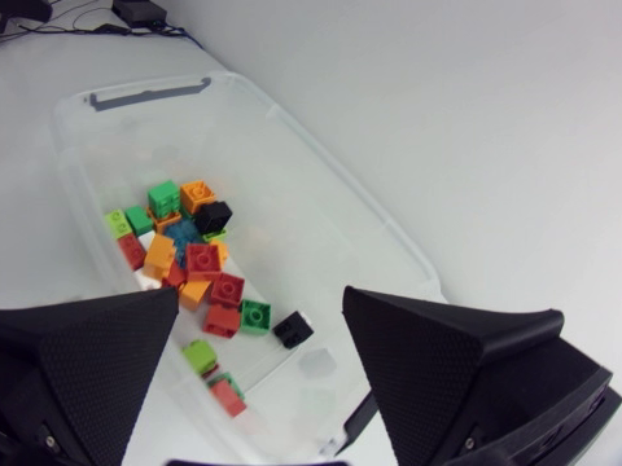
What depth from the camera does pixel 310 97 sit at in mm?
541

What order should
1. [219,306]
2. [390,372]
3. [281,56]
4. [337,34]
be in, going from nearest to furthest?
[390,372] → [219,306] → [337,34] → [281,56]

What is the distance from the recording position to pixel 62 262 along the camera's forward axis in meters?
0.231

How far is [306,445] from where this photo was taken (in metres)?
0.117

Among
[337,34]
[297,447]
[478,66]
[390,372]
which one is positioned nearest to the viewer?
[390,372]

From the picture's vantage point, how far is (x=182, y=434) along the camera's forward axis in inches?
8.18

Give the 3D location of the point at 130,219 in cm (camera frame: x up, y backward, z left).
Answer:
(1.3, -26.5, 18.6)

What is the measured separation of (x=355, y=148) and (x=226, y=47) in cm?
42.4

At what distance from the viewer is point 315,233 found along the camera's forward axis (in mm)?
266

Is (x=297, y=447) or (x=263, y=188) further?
(x=263, y=188)

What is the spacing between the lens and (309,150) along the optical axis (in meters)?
0.242

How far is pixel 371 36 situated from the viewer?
1.357 feet

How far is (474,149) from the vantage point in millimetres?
395

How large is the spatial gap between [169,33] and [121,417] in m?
0.892

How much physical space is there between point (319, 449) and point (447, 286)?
1.558 ft

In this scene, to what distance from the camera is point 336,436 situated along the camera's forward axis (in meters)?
0.112

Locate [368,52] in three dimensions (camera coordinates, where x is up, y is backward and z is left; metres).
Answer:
(0.304, -0.431, -0.110)

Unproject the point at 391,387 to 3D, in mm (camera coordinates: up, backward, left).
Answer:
(-45, -75, -25)

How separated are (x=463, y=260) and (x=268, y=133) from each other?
1.325 feet

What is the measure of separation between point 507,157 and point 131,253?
502 mm

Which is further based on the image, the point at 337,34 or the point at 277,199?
the point at 337,34

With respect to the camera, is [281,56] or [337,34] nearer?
[337,34]

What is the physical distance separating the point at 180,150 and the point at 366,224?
0.205m
